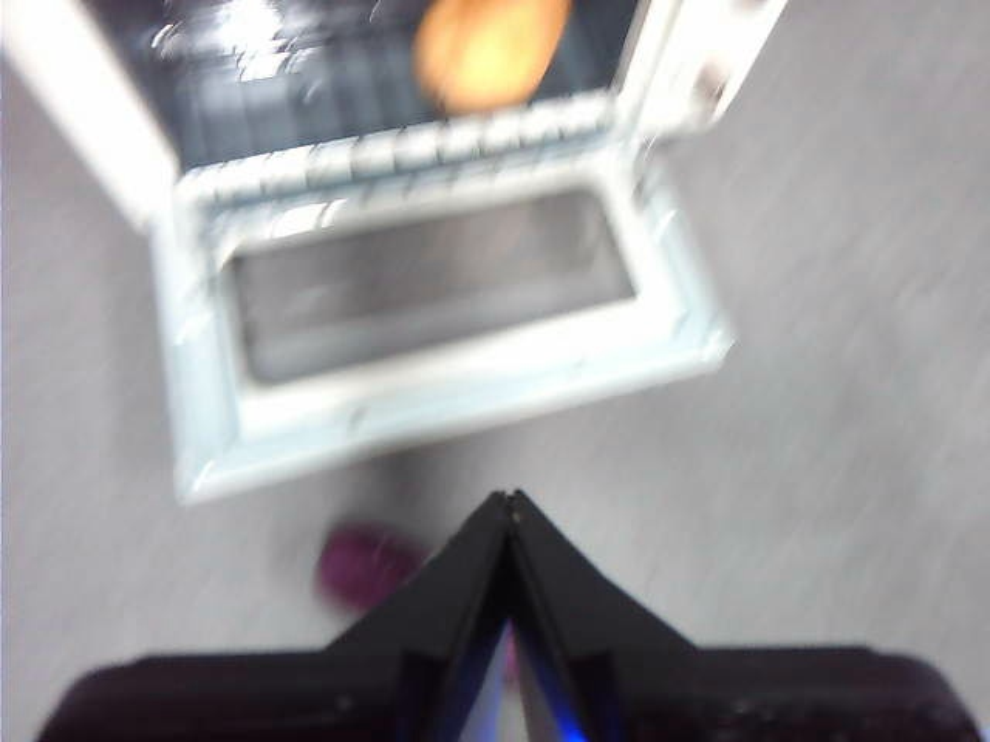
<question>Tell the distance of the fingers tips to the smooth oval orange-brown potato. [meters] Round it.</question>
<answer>0.31</answer>
